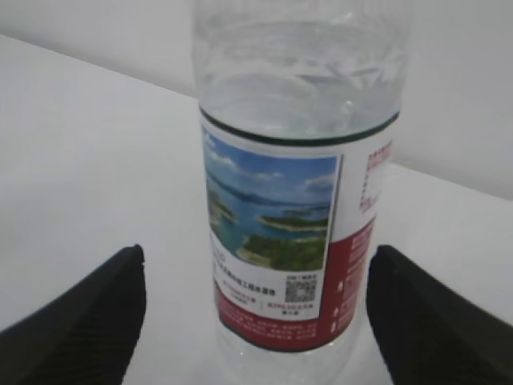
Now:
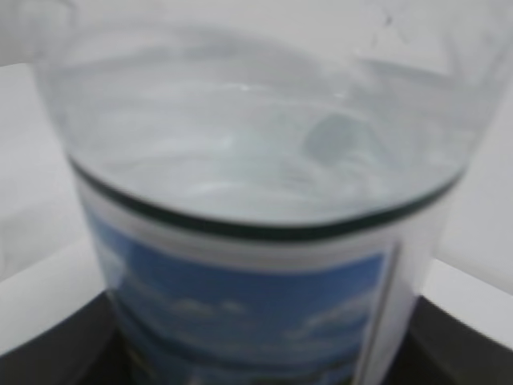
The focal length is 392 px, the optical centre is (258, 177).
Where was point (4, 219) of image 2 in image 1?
out of view
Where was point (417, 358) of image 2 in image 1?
on the gripper
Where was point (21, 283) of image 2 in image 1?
out of view
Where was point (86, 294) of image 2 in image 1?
out of view
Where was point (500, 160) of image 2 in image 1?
out of view
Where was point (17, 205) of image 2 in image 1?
out of view
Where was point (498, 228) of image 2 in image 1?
out of view
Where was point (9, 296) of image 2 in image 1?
out of view
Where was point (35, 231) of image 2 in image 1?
out of view
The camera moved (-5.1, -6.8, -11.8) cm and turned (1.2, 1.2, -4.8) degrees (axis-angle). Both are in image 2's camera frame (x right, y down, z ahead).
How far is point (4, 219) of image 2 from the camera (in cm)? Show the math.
In image 1: out of view, so can't triangulate
Depth by eye: about 43.9 cm
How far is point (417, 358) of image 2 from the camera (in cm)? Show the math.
In image 1: it moves with the camera, so can't triangulate
Depth by eye: about 6.7 cm
